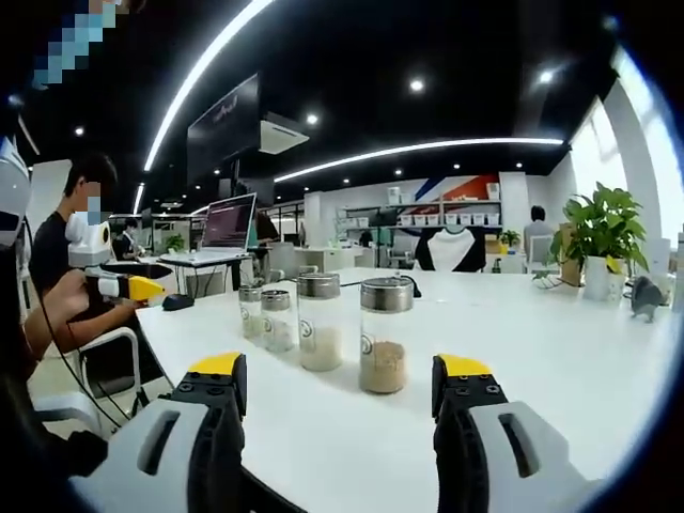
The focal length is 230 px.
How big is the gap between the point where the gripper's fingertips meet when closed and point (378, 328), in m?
0.083

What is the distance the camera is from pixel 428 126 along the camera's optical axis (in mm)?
3248

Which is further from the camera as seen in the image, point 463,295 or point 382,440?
point 463,295

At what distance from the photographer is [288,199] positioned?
19.146ft

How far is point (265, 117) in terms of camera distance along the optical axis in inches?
99.24

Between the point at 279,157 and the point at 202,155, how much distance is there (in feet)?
13.374

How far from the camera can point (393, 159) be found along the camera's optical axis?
189.43 inches

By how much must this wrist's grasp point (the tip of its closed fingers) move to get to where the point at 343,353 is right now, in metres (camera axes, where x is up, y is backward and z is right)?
(-0.089, -0.187, -0.005)

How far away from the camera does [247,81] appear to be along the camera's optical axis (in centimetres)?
65.3

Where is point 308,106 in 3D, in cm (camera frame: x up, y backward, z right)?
(222.8, -279.0, -45.6)

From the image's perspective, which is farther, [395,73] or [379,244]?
[379,244]

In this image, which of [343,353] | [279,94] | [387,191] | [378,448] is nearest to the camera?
[378,448]

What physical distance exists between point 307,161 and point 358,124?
5.962 feet

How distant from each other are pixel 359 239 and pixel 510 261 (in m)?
3.796

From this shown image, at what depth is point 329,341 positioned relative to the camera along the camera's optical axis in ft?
0.865

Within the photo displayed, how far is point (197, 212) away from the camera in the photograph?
5.004 meters

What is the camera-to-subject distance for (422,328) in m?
0.392

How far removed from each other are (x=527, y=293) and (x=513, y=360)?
0.482m

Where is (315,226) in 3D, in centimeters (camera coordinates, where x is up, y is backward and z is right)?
(76.8, -561.6, -58.4)

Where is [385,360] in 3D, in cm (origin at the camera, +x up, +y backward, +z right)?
(-10.4, -20.5, 4.6)

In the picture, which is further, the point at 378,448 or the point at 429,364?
the point at 429,364

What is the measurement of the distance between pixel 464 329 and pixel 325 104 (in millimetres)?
3396

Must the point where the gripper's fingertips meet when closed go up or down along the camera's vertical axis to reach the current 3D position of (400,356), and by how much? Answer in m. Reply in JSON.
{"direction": "down", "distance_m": 0.045}

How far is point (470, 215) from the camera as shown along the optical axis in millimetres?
4252

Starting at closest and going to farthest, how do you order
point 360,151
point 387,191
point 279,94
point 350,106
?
point 279,94, point 350,106, point 360,151, point 387,191

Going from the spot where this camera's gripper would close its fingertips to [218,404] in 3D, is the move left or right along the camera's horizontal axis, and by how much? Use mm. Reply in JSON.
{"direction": "left", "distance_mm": 51}

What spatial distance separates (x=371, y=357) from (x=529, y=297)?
0.603m
